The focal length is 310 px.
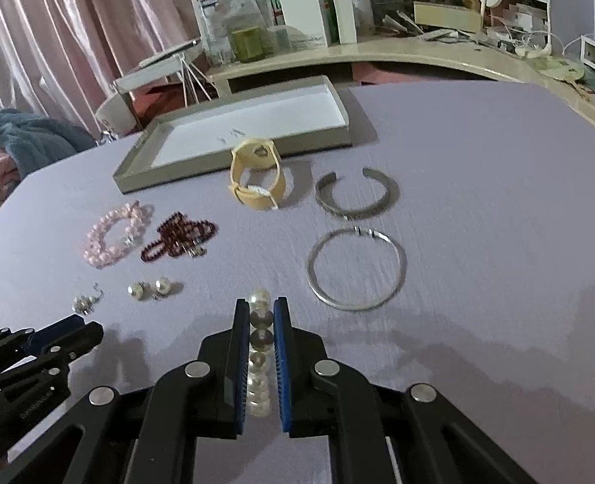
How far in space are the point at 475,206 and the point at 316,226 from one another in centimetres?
14.4

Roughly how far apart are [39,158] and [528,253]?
4.255 feet

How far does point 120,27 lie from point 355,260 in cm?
121.0

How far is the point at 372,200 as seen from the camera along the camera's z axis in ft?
0.88

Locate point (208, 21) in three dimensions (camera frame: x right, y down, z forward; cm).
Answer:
(-21.3, -57.2, 63.7)

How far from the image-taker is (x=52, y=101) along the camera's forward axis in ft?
3.16

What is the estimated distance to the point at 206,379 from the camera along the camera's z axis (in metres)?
0.07

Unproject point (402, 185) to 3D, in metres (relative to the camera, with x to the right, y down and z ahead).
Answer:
(0.098, -0.051, 0.276)

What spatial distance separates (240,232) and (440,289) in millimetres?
170

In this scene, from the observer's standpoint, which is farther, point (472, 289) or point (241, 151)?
point (241, 151)

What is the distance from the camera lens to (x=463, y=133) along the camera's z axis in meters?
0.32

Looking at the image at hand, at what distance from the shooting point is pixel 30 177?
546 millimetres

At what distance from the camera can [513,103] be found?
36.1cm

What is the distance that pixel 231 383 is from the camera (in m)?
0.07

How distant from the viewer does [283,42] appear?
738 millimetres

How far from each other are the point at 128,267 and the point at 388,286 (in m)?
0.23

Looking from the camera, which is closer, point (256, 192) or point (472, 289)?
point (472, 289)

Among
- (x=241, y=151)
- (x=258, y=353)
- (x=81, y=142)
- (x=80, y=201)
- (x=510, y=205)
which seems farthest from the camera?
(x=81, y=142)

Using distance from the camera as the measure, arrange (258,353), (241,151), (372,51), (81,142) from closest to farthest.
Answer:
1. (258,353)
2. (241,151)
3. (372,51)
4. (81,142)

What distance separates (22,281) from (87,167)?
0.27 m

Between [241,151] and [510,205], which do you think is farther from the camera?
[241,151]

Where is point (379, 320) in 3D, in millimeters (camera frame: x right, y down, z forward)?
(53, 50, 192)

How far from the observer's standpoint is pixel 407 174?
11.26 inches
